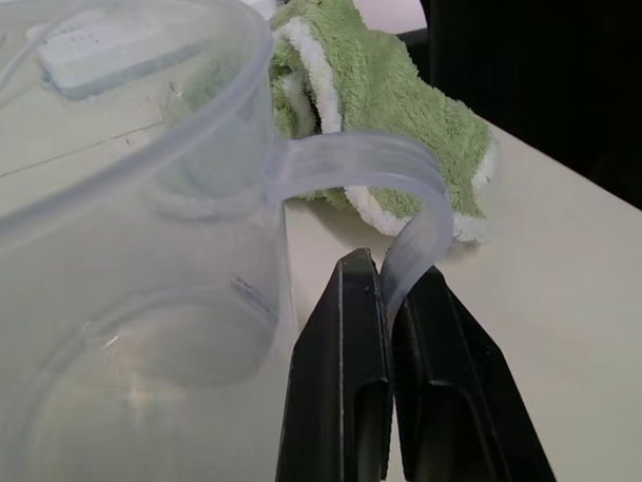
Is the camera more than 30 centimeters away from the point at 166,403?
No
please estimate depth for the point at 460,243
It's 18.8 centimeters away.
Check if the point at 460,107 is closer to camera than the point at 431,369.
No
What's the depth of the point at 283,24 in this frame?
Close to 19.2 centimeters.
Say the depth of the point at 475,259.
Depth: 18.1 centimeters.
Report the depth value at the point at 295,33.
Estimated at 17.8 centimeters.
